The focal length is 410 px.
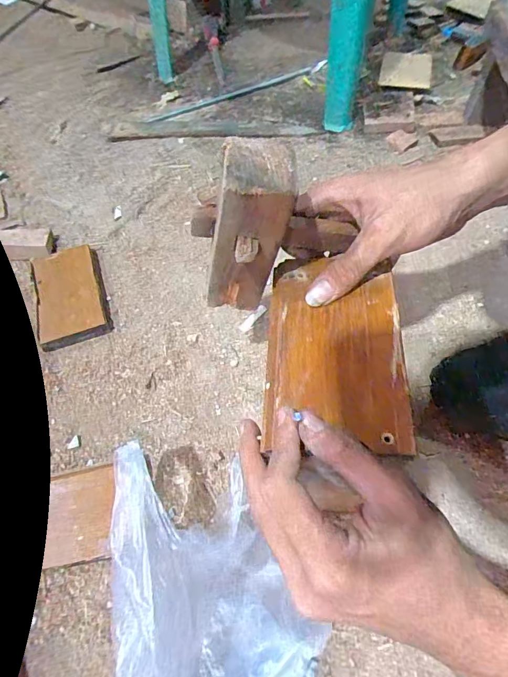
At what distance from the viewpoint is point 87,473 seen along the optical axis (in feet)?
1.248

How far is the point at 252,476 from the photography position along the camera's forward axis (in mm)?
226

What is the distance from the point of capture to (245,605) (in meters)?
0.298

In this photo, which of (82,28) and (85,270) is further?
(82,28)

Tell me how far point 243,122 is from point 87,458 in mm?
581

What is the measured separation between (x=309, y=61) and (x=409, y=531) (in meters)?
0.907

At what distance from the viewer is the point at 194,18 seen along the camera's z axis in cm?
92.1

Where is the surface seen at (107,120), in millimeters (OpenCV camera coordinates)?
(-253, -376, 710)

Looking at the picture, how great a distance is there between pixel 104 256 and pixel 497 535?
521 millimetres

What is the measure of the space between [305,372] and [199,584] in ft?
0.586

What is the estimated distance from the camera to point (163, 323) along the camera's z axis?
485 mm

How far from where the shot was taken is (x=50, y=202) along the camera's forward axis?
2.046ft

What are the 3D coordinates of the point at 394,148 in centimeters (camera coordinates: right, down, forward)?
(21.9, -29.5, 64.0)

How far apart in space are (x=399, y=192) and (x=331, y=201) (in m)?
0.045

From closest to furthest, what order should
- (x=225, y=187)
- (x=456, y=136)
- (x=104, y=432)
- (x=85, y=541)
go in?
(x=225, y=187) < (x=85, y=541) < (x=104, y=432) < (x=456, y=136)

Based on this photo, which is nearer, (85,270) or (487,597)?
(487,597)

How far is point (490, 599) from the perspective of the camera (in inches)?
7.33

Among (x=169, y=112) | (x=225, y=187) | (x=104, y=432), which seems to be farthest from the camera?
(x=169, y=112)

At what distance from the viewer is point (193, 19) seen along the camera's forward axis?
0.921m

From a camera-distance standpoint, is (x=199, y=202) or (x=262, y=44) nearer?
(x=199, y=202)

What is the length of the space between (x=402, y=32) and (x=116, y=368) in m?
0.959

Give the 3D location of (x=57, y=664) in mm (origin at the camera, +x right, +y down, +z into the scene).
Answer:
(-156, 260, 327)

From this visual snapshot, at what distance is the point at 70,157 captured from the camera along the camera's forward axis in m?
0.683
